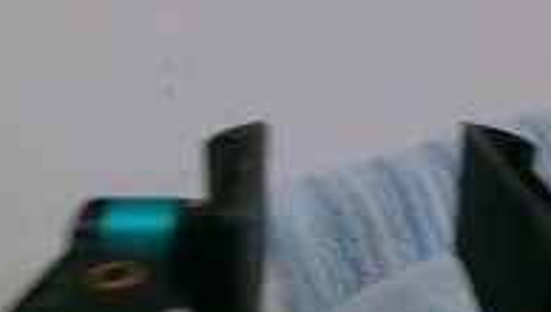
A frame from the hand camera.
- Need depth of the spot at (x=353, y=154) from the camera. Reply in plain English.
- The depth of the spot at (x=353, y=154) is 0.173m.
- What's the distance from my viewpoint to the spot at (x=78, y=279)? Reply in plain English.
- The range from the camera to the spot at (x=78, y=279) is 0.067m.
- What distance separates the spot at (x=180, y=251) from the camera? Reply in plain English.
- The scene depth at the spot at (x=180, y=251) is 0.076m.
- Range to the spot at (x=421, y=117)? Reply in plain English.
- The z-distance from the camera to the spot at (x=421, y=117) is 0.191m.
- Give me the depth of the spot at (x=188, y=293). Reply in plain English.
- From the viewpoint of this photo, the spot at (x=188, y=293) is 0.076m away.
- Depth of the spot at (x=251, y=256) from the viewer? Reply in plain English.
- Seen from the camera, the spot at (x=251, y=256) lies at a depth of 0.079m.
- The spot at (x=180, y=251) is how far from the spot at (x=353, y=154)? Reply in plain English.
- The distance from the spot at (x=353, y=154) to the spot at (x=180, y=251) is 0.103m.
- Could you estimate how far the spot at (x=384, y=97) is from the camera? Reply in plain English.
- The depth of the spot at (x=384, y=97) is 0.194m.
